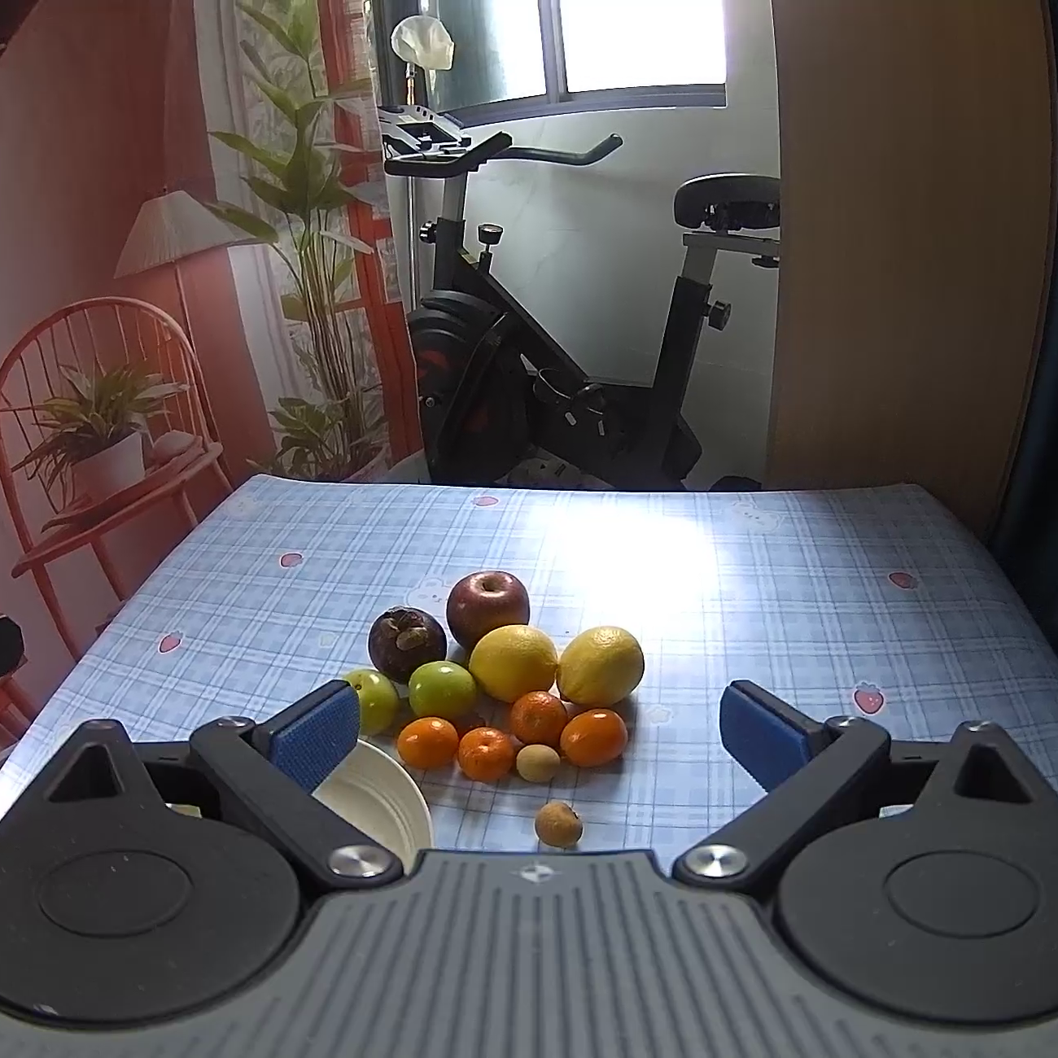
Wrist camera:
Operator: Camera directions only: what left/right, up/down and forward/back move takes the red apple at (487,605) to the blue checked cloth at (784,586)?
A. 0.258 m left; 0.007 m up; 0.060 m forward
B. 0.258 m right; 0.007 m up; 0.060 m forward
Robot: B.
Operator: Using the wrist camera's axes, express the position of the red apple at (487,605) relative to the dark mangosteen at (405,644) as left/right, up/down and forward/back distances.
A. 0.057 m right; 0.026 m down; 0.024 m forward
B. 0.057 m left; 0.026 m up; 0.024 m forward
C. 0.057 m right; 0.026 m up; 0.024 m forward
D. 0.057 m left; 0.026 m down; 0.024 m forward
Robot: C.
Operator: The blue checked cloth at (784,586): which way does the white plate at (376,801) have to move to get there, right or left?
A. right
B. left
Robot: A.
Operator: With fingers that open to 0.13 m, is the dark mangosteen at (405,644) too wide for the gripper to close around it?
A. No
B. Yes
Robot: A.
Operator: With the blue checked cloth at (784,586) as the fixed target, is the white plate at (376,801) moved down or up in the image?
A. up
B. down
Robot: A.
